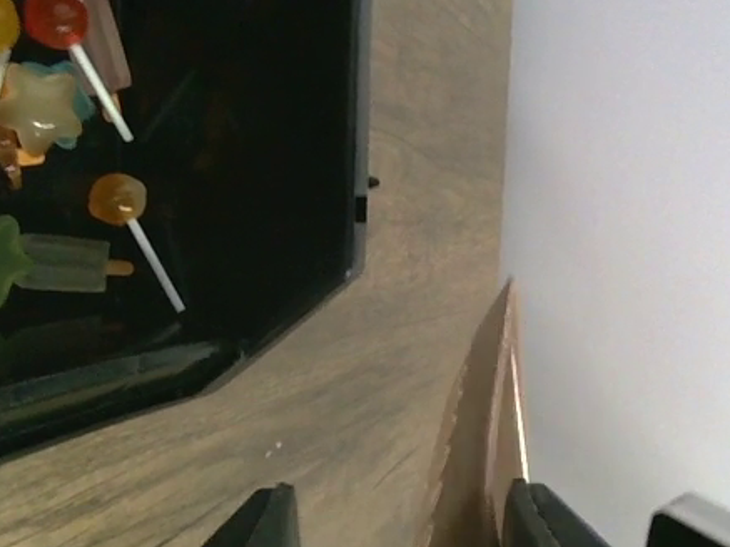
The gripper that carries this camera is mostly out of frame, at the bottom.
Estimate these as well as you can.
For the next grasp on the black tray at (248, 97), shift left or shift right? Left.
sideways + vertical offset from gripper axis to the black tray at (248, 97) 4.2 cm left, then 4.2 cm up.
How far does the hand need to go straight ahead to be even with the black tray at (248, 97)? About 11.2 cm.
